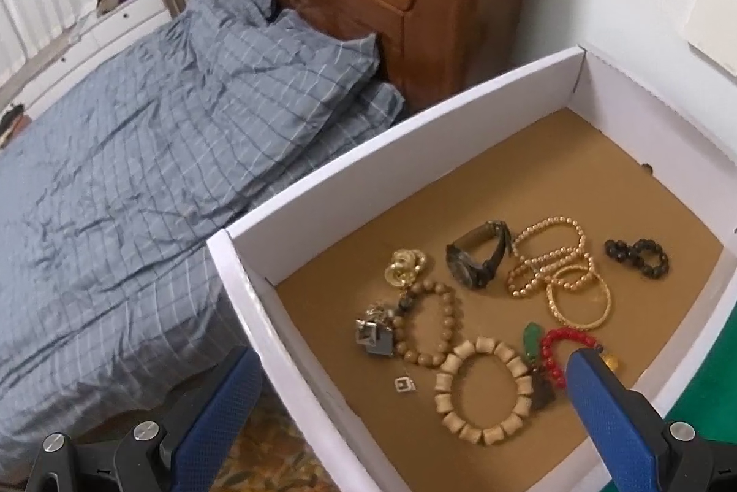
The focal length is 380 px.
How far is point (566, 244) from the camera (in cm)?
36.9
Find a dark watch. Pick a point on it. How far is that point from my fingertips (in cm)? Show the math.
Where the fingertips would meet: at (411, 344), depth ≈ 13.1 cm
Dark watch: at (467, 270), depth ≈ 32.3 cm
Ahead = object depth − fingertip depth = 32.3 − 13.1 = 19.2 cm
Right of the fingertips ≈ 4.8 cm
Down from the fingertips ≈ -1.3 cm
Total distance = √(ahead² + right² + down²) = √(19.2² + 4.8² + (-1.3)²) = 19.8 cm
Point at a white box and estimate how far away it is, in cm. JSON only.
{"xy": [307, 218], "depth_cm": 32.3}
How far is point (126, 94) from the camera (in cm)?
107.4
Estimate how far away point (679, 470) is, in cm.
5.1
